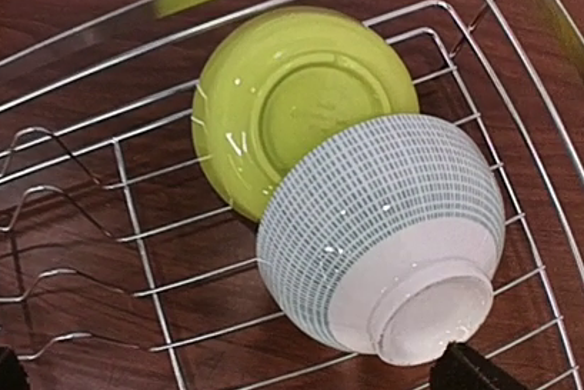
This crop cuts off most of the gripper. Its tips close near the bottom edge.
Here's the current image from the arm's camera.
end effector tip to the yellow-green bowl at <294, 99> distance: 12.2 cm
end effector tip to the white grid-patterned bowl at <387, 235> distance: 8.4 cm
